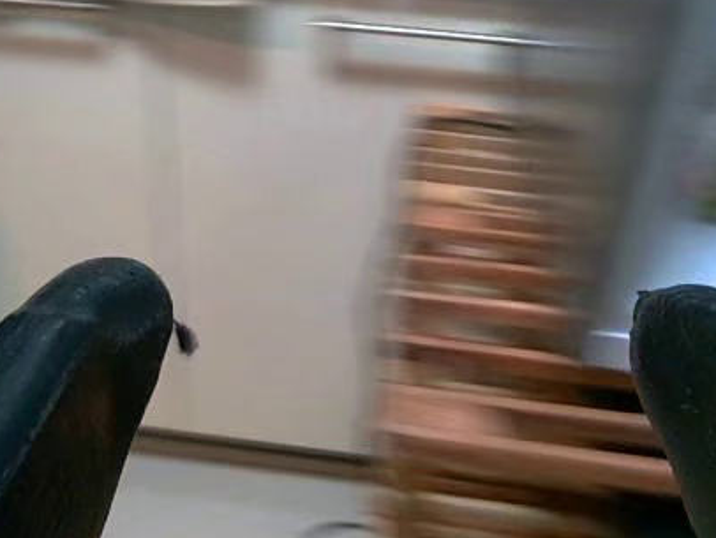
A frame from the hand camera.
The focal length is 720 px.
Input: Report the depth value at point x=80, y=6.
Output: around 709 mm
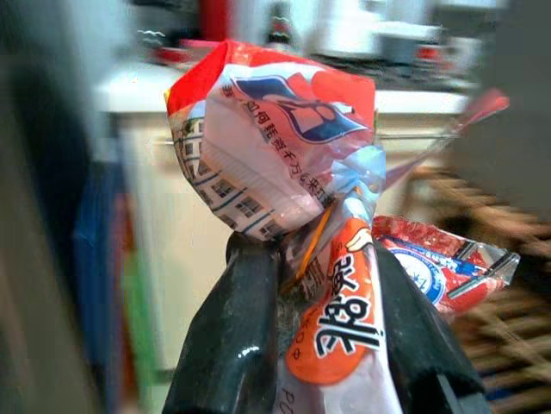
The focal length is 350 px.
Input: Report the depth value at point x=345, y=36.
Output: around 909 mm
